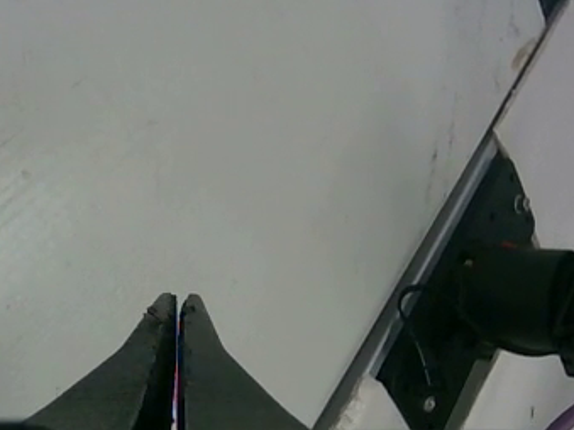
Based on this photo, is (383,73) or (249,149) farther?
(383,73)

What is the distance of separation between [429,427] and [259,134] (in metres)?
0.216

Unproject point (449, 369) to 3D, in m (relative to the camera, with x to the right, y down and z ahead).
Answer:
(0.099, 0.096, 0.418)

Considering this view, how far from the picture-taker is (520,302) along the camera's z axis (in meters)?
0.387

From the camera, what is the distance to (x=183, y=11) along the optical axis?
27.3 centimetres

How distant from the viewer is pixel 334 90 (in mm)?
349

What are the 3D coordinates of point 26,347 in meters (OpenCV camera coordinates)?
(-0.091, 0.046, 0.220)

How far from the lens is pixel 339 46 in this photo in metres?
0.352

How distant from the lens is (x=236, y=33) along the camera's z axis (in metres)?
0.295

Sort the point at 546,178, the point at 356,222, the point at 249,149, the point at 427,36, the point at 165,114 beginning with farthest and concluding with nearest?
the point at 546,178 → the point at 427,36 → the point at 356,222 → the point at 249,149 → the point at 165,114

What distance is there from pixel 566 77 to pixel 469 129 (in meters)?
0.152

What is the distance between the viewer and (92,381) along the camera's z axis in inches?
3.76

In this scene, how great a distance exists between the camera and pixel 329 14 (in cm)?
34.5

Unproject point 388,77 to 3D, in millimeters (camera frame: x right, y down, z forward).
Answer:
(57, -78, 387)

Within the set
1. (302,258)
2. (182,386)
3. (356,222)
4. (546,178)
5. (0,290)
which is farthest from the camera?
(546,178)

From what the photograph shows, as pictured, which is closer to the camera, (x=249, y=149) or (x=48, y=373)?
(x=48, y=373)

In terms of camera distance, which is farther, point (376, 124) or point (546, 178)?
point (546, 178)

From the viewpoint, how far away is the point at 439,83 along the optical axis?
42.8cm

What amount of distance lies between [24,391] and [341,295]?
0.183 metres

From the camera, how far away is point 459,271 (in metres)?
0.418

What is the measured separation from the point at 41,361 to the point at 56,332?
0.037 feet

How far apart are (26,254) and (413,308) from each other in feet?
0.800

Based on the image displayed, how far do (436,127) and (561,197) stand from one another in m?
0.189
